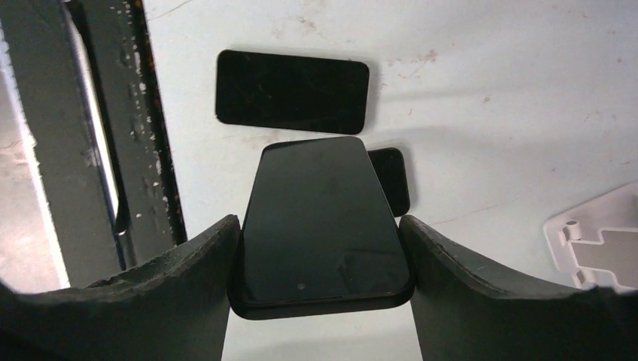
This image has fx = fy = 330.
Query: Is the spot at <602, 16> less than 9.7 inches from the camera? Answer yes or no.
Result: No.
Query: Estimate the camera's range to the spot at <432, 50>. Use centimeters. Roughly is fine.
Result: Approximately 31 centimeters.
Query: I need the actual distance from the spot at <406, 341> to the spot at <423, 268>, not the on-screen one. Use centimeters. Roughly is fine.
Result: Approximately 30 centimeters.
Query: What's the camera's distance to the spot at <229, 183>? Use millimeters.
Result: Approximately 332 millimeters.
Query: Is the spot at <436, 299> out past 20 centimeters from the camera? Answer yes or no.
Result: No.
